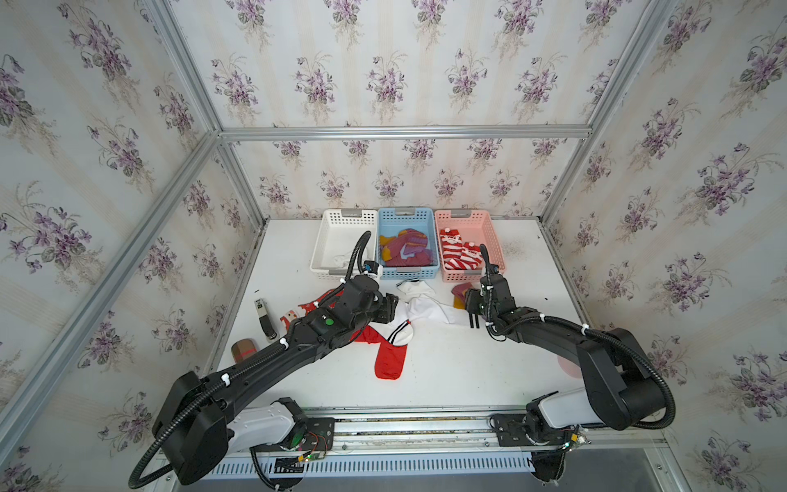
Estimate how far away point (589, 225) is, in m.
1.020
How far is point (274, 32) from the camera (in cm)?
77.5
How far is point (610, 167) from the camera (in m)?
0.925
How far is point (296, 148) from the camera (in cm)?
102.5
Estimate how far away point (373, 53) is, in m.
0.824
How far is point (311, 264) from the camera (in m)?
0.972
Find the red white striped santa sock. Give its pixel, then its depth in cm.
(452, 238), 113.0 cm
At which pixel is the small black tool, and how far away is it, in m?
(260, 308), 0.922 m
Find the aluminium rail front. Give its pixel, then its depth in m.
(362, 433), 0.749 m
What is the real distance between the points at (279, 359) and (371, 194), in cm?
79.7
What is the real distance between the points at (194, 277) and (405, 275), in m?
0.631
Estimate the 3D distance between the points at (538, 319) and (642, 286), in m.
0.441
